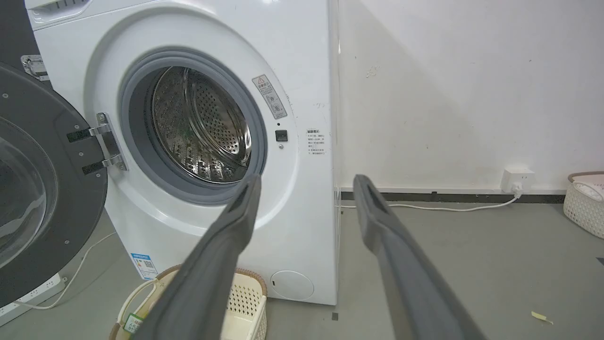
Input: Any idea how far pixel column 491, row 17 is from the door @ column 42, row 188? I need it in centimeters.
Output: It comes to 123.2 centimeters.
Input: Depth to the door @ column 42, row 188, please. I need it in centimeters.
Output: Looks like 42.2 centimeters.
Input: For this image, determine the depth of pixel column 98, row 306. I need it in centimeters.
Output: Looks like 67.1 centimeters.
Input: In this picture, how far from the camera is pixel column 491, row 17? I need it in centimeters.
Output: The camera is 68.9 centimeters from pixel column 491, row 17.
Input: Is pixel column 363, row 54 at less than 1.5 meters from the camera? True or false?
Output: True.
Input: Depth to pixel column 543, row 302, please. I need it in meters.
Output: Depth: 0.557 meters.
